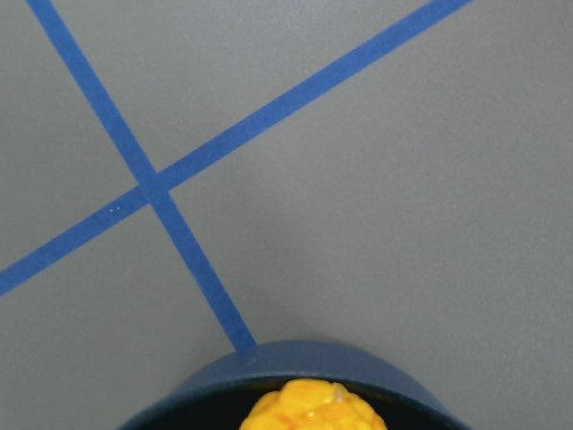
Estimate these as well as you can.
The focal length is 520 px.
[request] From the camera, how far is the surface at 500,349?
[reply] Relative to the camera, the surface at 500,349 sits at a depth of 0.229 m.
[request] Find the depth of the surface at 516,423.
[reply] The surface at 516,423 sits 0.228 m from the camera.
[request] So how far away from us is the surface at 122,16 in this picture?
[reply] From the lens, the surface at 122,16 is about 0.244 m away.
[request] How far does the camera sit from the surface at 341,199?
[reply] Relative to the camera, the surface at 341,199 sits at a depth of 0.236 m.
